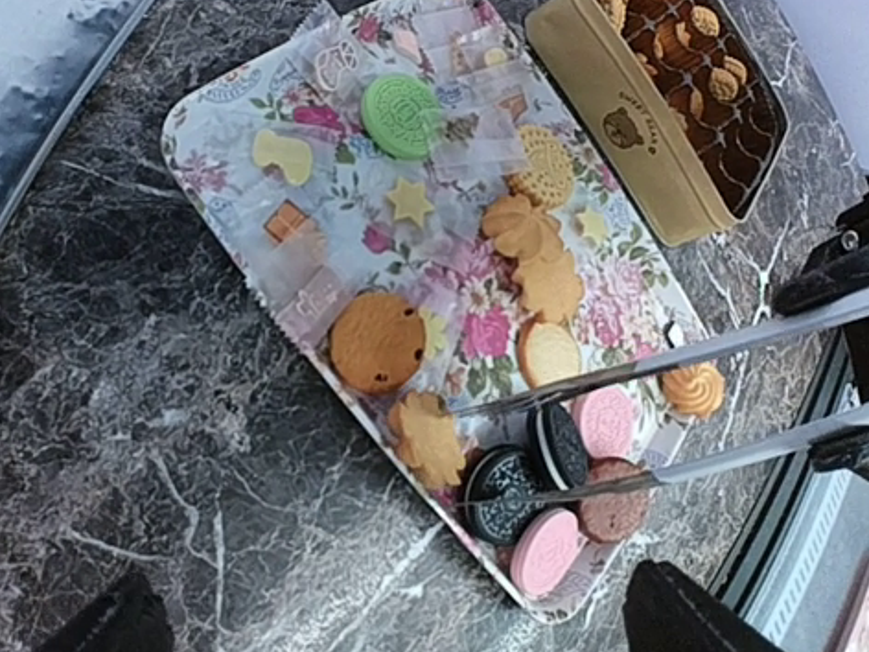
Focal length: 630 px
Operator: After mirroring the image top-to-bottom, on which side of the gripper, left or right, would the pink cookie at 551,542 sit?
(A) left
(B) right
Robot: B
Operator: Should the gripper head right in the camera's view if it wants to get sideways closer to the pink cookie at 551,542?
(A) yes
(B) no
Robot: A
